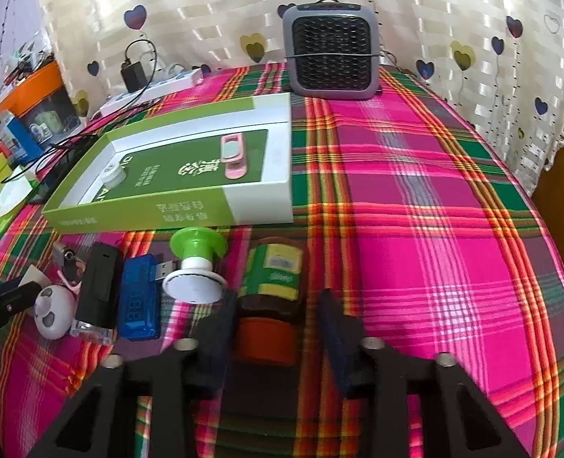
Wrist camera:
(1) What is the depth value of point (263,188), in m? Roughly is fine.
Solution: around 0.14 m
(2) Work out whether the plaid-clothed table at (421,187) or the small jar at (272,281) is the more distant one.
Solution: the plaid-clothed table
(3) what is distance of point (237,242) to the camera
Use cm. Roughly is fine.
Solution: around 16 cm
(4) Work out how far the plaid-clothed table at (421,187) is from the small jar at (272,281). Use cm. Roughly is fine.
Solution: around 14 cm
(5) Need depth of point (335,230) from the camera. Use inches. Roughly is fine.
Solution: around 6 in
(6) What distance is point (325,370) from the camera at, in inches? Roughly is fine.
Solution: around 4 in
